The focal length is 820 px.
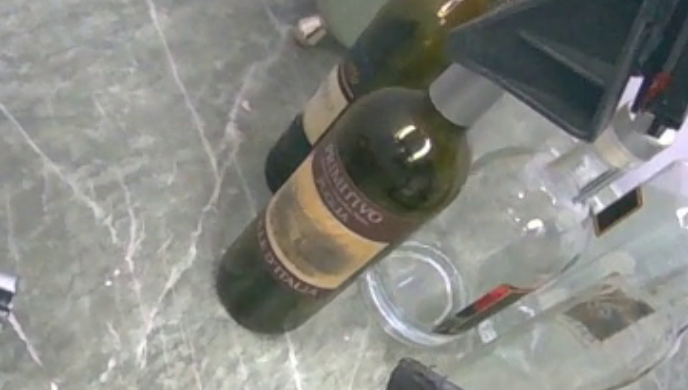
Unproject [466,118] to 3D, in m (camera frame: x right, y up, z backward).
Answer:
(0.059, 0.037, -0.438)

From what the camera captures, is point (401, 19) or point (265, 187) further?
point (265, 187)

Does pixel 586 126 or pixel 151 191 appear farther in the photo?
pixel 151 191

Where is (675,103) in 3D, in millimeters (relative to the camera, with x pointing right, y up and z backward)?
(122, 33, -338)

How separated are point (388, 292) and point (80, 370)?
254 millimetres

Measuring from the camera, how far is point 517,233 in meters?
0.548

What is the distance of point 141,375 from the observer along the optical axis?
1.639ft

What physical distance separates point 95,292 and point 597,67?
0.324 metres

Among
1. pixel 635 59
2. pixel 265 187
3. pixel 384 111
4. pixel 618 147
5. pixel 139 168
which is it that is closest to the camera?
pixel 635 59

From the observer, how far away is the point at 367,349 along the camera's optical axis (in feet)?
1.983

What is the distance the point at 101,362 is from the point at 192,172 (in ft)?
0.562

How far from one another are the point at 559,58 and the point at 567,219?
196 mm

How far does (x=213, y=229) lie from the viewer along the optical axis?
588 mm

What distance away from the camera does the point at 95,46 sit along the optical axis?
620 millimetres

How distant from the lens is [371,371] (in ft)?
1.955

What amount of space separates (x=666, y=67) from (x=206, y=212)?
0.343 metres

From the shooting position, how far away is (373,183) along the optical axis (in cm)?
43.4

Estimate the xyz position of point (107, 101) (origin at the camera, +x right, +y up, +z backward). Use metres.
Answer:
(-0.176, 0.069, -0.598)

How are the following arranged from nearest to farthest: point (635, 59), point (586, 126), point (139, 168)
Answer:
point (635, 59) → point (586, 126) → point (139, 168)

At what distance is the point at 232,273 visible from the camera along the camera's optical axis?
0.536m

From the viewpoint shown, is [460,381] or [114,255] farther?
[460,381]

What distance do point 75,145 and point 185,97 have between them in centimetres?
10.8

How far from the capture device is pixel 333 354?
585 mm
